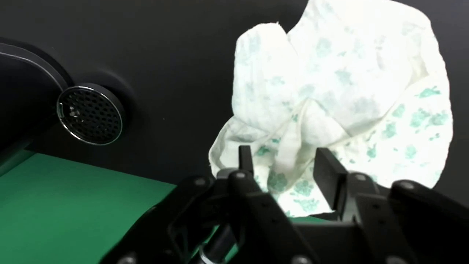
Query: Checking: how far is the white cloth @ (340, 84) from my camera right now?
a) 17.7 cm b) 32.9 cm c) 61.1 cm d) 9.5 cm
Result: a
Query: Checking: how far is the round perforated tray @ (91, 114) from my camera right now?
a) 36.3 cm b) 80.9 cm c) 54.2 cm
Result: a
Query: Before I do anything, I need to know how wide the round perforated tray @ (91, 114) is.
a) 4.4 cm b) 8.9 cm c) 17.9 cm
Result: b
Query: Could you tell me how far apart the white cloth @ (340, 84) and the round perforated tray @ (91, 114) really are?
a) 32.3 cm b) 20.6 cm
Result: a
